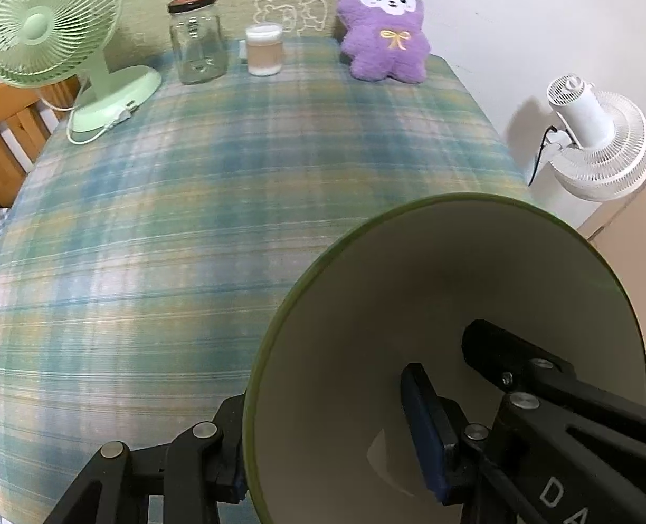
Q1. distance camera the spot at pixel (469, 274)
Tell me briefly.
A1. Looks like 0.108 meters.

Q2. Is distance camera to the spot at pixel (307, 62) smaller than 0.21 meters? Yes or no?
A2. no

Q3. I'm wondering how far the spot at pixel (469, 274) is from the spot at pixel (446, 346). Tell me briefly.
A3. Estimated: 0.031 meters.

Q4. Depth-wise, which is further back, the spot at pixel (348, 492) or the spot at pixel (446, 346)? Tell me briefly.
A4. The spot at pixel (446, 346), by depth.

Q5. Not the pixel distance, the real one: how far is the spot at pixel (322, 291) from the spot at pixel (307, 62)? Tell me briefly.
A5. Somewhere around 0.504 meters.

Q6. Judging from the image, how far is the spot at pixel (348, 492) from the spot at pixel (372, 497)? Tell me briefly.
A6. Estimated: 0.012 meters.

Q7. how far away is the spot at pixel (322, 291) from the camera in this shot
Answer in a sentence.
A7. The depth is 0.082 meters.

